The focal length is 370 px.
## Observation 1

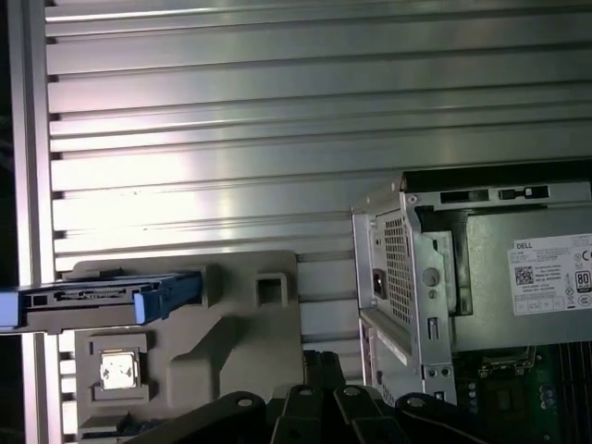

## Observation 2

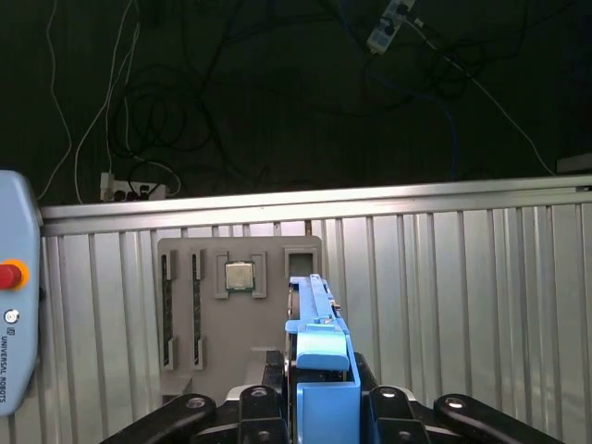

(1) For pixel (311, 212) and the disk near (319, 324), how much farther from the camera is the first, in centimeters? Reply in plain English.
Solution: With the disk near (319, 324) set to zero depth, pixel (311, 212) sits at 33.4cm.
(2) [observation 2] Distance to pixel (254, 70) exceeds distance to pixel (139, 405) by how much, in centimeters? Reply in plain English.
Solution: The camera's distance to pixel (254, 70) is greater than its distance to pixel (139, 405) by 81.3cm.
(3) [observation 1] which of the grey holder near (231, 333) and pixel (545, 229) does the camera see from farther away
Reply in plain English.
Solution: Of the grey holder near (231, 333) and pixel (545, 229), the one sitting further away is the grey holder near (231, 333).
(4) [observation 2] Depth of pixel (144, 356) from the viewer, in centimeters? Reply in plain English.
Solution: The z-distance from the camera to pixel (144, 356) is 47.1cm.
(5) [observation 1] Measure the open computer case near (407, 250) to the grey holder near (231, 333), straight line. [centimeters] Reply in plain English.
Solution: Taking depth into account, the open computer case near (407, 250) and the grey holder near (231, 333) are 20.2cm apart.
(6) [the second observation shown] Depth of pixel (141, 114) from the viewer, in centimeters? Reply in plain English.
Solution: From the lens, pixel (141, 114) is about 129.1cm away.
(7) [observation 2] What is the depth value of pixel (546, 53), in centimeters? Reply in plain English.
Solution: As far as I can tell, pixel (546, 53) is 131.4cm from the camera.
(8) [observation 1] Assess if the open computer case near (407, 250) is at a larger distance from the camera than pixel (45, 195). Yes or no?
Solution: no
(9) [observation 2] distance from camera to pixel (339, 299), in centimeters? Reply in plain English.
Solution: In camera coordinates, pixel (339, 299) has a depth of 47.5cm.
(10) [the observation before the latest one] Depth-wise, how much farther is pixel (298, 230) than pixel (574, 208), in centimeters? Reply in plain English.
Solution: With pixel (574, 208) set to zero depth, pixel (298, 230) sits at 15.7cm.
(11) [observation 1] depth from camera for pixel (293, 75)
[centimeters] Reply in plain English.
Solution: The range from the camera to pixel (293, 75) is 37.1cm.
